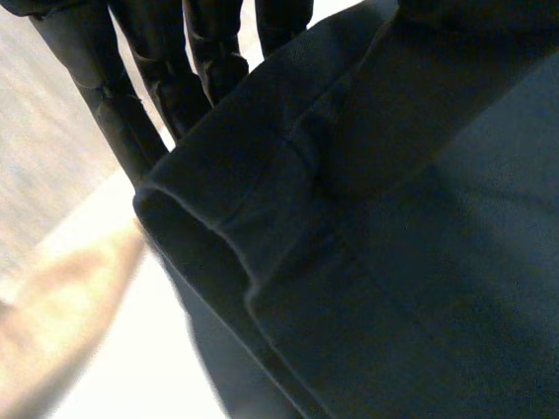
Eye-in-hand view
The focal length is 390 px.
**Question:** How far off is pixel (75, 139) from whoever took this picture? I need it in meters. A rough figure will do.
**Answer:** approximately 0.63 m

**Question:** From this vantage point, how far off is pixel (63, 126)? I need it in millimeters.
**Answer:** approximately 615 mm

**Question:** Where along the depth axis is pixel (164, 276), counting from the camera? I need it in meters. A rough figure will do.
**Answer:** approximately 0.34 m

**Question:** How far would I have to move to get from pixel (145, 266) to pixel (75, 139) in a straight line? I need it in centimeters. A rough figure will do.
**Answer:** approximately 38 cm

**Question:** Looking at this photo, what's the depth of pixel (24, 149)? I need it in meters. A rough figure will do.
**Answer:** approximately 0.59 m

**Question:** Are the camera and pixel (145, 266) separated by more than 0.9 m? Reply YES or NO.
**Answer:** NO

